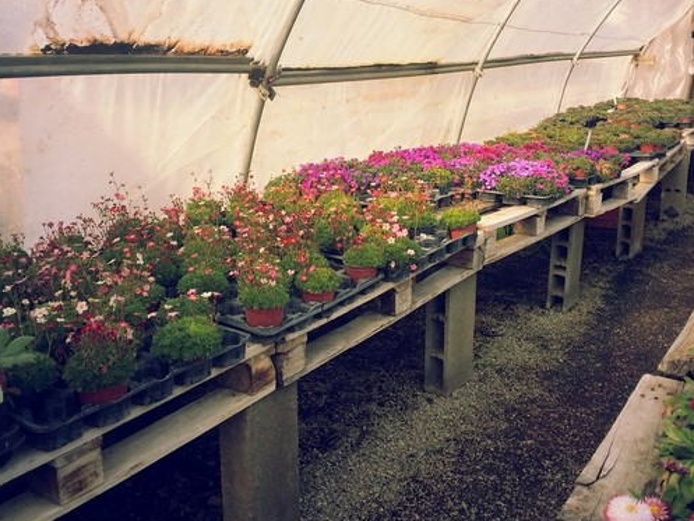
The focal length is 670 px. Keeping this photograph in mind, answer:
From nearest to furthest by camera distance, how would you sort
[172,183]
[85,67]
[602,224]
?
[85,67] → [172,183] → [602,224]

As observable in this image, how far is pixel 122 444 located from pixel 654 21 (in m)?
12.4

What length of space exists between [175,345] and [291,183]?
2235mm

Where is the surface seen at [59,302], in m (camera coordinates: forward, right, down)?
(2.56, -1.10, 0.16)

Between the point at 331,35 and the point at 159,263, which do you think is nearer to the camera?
the point at 159,263

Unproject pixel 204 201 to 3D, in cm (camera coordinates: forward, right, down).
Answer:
(408, -87, -36)

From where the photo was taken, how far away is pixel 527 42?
27.1ft

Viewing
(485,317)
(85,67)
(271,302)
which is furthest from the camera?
(485,317)

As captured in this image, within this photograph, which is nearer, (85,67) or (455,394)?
(85,67)

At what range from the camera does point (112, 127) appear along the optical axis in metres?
3.87

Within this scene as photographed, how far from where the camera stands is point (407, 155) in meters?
6.05

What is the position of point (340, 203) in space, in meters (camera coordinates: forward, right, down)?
(4.16, -0.04, -0.35)

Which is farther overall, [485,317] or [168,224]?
[485,317]

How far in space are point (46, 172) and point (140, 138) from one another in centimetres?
63

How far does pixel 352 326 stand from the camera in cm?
363

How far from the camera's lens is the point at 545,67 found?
9.64 metres

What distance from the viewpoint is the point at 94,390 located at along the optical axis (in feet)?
7.32

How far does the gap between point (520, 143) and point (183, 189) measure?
4.41 m

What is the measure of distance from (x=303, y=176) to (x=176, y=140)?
38.9 inches

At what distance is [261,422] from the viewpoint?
2926 mm

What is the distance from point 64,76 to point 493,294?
447 cm

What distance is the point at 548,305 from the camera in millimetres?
6250

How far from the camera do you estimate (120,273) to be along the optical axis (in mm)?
3087
